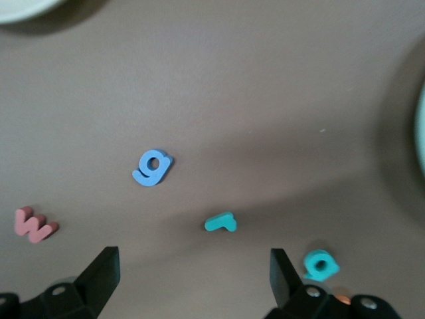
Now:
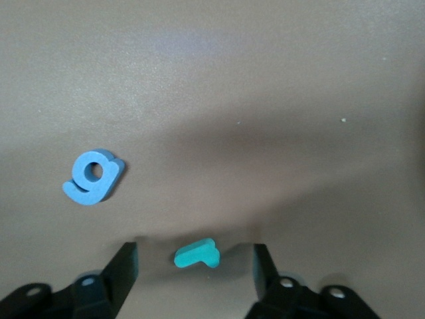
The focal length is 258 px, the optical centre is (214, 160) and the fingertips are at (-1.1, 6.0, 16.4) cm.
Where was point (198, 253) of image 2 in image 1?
[221, 221]
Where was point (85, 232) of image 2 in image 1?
[144, 206]
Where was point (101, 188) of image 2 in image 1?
[158, 175]
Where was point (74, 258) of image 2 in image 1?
[136, 225]
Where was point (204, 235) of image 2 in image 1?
[225, 209]
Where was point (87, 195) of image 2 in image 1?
[148, 179]
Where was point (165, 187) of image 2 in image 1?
[199, 175]
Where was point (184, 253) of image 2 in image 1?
[212, 221]
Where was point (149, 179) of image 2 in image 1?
[188, 170]
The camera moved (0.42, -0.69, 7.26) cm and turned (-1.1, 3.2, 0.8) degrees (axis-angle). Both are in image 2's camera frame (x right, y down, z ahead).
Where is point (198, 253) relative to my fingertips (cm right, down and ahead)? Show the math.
Same point in image 1: (221, 221)
Lens distortion: small
Without the rotation = (221, 221) rotated by (1.1, -3.2, -0.8) degrees = (207, 216)
Shift in y = 216 - 253 = -37 px
Pixels from centre = 216 - 160 = 56 px
Depth = (focal length × move down - pixels from centre × move ahead) / shift = (258 × (-0.69) - 56 × 7.26) / (-37) = (-178.02 - 406.56) / (-37) = -584.58 / (-37) = 15.8 cm
Right of the camera = (x - centre x) × depth / focal length = (198 - 214) × 15.8 / 258 = -1.0 cm
Down from the camera = (y - centre y) × depth / focal length = (253 - 160) × 15.8 / 258 = 5.7 cm
From the fingertips = (right, down, depth) - fingertips = (-1.0, 5.7, 15.8) - (-1.1, 6.0, 16.4) = (0.1, -0.3, -0.6) cm
Between the fingers? yes
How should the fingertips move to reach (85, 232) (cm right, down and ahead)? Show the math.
Same point in image 1: (144, 206)
Lens distortion: small
Without the rotation = (144, 206) rotated by (1.1, -3.2, -0.8) degrees = (129, 203)
Shift in x = 129 - 85 = 44 px
Pixels from centre = 129 - 214 = -85 px
Depth = (focal length × move right - pixels from centre × move ahead) / shift = (258 × 0.42 - (-85) × 7.26) / 44 = (108.36 - (-617.1)) / 44 = 725.46 / 44 = 16.5 cm
Right of the camera = (x - centre x) × depth / focal length = (85 - 214) × 16.5 / 258 = -8.2 cm
Down from the camera = (y - centre y) × depth / focal length = (232 - 160) × 16.5 / 258 = 4.6 cm
From the fingertips = (right, down, depth) - fingertips = (-8.2, 4.6, 16.5) - (-1.1, 6.0, 16.4) = (-7.1, -1.4, 0.1) cm
Between the fingers? no
